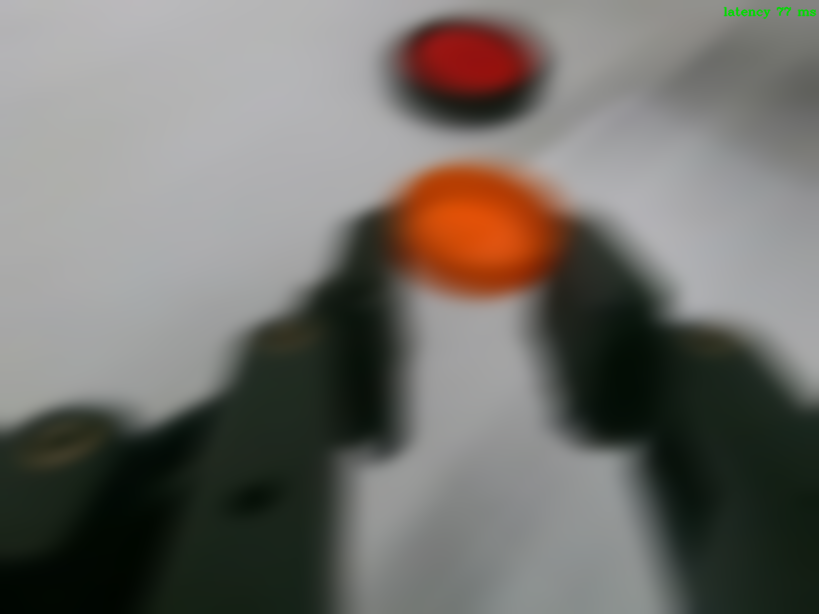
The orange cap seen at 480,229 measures 32 millimetres across.
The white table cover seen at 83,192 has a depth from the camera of 209 millimetres.
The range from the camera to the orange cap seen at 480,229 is 113 millimetres.
